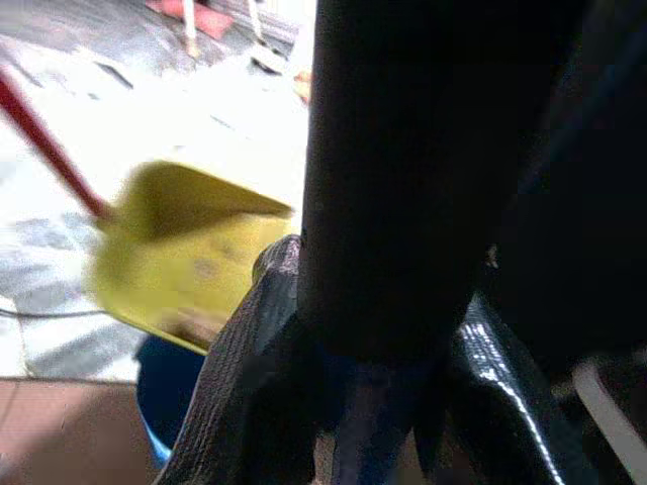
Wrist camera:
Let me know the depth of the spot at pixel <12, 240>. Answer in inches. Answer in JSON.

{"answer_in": 37.4}

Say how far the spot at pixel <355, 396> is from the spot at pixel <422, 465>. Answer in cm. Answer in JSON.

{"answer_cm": 1.6}

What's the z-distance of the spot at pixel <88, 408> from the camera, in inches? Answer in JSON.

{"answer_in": 30.1}

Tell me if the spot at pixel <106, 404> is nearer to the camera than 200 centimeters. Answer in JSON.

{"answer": true}

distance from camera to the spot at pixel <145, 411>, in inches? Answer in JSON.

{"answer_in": 24.0}

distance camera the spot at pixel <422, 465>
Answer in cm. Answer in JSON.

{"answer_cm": 6.5}

